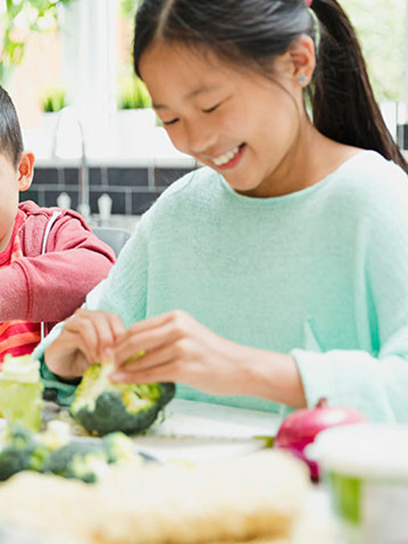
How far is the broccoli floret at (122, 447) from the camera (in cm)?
81.8
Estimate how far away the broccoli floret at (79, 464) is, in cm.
78.0
